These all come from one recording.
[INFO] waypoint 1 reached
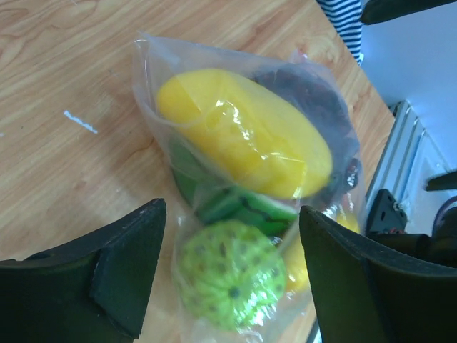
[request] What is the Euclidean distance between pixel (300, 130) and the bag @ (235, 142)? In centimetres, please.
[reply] Around 4.5 cm, point to point.
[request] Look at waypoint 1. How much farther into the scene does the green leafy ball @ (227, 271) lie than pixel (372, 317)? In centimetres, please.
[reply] The green leafy ball @ (227, 271) is 10.0 cm farther back.
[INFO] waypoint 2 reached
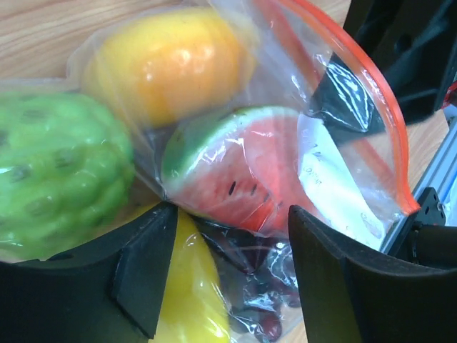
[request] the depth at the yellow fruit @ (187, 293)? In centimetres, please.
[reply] I'd estimate 13.5 cm.
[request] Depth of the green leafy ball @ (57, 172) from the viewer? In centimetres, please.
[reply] It's about 11.2 cm away.
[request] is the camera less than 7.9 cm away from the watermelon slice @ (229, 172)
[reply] no
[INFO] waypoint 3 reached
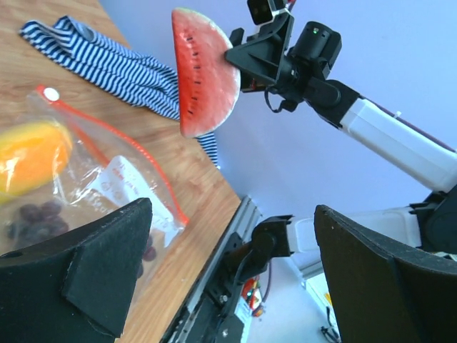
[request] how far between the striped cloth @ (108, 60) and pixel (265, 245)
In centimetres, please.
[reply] My estimate is 46.4 cm.
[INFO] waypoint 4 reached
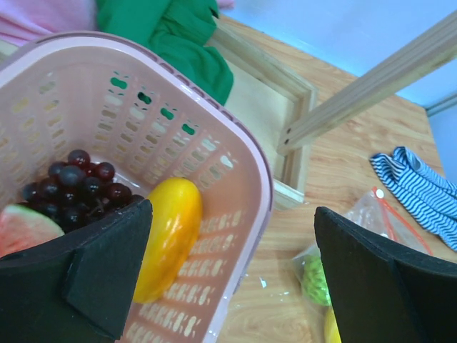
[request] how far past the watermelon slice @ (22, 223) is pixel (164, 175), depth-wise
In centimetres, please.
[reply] Approximately 11.4 cm.
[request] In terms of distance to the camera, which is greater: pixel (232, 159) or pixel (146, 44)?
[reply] Pixel (146, 44) lies farther out.
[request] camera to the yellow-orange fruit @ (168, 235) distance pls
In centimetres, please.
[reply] About 24.1 cm.
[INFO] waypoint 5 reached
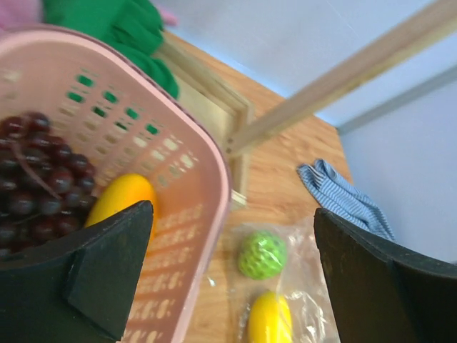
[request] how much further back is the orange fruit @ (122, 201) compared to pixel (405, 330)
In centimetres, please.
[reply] Looks like 18.9 cm.
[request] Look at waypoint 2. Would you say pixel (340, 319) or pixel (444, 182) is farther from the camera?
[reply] I think pixel (444, 182).
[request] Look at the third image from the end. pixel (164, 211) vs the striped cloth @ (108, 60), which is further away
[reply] That would be the striped cloth @ (108, 60).
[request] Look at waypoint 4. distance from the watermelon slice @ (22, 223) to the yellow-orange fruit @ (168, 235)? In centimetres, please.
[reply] I get 10.7 cm.
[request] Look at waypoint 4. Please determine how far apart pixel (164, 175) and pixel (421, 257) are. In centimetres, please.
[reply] It comes to 26.6 cm.
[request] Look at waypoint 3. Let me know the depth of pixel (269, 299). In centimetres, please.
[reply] It's 61.5 cm away.
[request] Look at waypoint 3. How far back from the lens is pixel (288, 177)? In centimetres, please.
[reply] 79.3 cm or so.
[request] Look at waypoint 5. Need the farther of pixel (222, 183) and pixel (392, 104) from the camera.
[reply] It would be pixel (392, 104).
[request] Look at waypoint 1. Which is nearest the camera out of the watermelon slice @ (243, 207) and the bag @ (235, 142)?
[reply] The nearer one is the bag.
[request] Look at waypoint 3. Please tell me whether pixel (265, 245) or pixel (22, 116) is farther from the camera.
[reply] Pixel (265, 245), by depth.
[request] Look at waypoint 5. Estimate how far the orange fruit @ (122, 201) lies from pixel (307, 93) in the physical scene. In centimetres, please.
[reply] Roughly 28.6 cm.
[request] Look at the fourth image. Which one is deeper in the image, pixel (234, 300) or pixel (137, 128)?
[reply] Pixel (234, 300).
